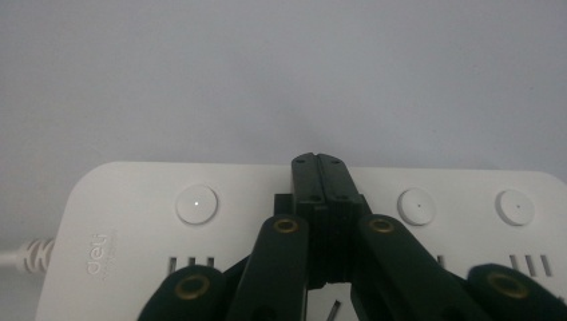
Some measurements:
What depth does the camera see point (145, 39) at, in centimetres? ~16.9 cm.
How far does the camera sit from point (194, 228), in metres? ~0.104 m.
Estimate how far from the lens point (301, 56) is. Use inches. ~6.9 in.
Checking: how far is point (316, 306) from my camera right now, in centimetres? ~9.8 cm.
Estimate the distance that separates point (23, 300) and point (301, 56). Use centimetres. ~17.6 cm.
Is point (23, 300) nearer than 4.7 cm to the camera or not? No.
